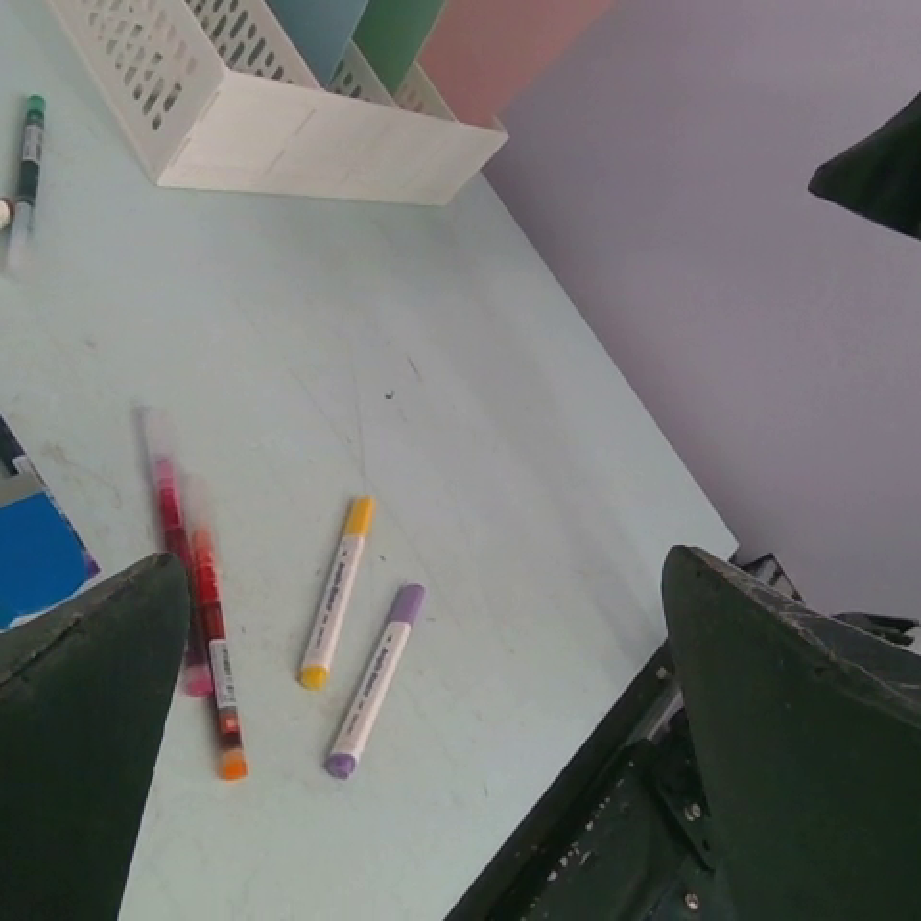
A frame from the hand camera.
### Operator question: is the yellow-capped marker at pixel column 350, row 551 on the right of the gripper? (Y/N)
N

### How far does the camera sit from the yellow-capped marker at pixel column 350, row 551? No need to be exact. Answer in a sentence.
The depth is 0.44 meters.

### What's the approach-axis offset to the purple-capped marker at pixel column 411, row 595 from the fingertips? No need to be exact. Tell me briefly.
Still 0.15 meters.

